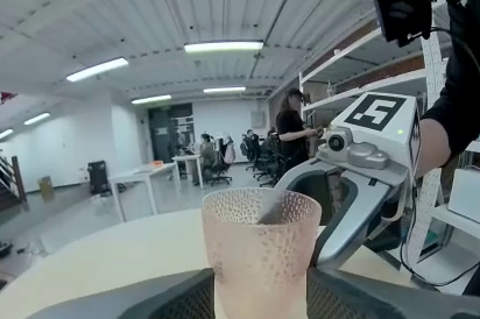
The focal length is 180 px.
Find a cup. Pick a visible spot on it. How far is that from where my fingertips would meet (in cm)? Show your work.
Where the fingertips would meet: pixel (273, 264), depth ~ 11.0 cm
Cup: pixel (260, 254), depth ~ 8.9 cm
Ahead = object depth - fingertip depth = 8.9 - 11.0 = -2.1 cm
Right of the fingertips ~ -0.9 cm
Down from the fingertips ~ -1.6 cm
Total distance = sqrt(ahead**2 + right**2 + down**2) = sqrt((-2.1)**2 + (-0.9)**2 + (-1.6)**2) = 2.8 cm
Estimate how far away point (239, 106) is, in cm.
504.7
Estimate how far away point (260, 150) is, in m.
4.489
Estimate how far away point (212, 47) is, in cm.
223.7
